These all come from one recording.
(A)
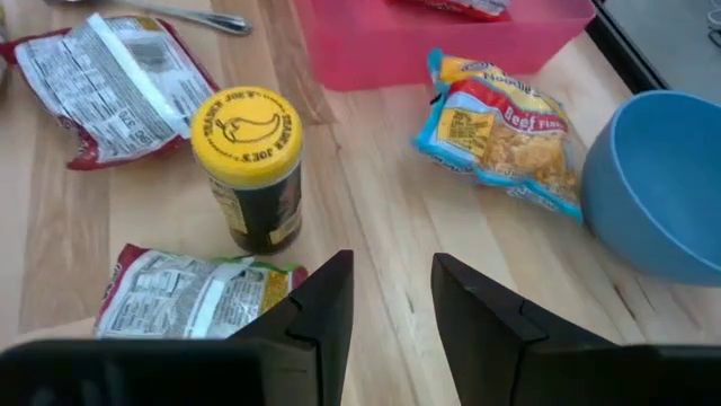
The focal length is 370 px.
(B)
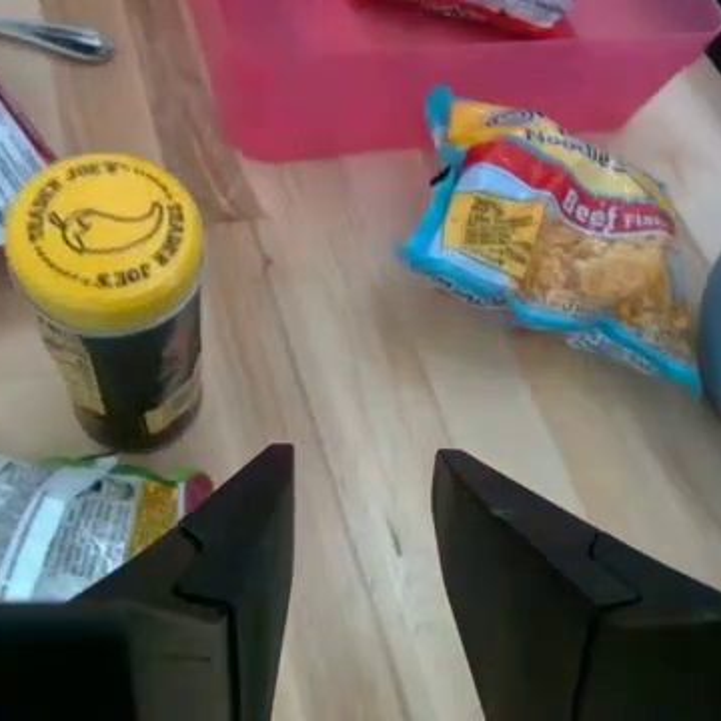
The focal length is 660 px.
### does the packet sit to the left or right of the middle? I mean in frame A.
right

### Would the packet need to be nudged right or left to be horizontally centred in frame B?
left

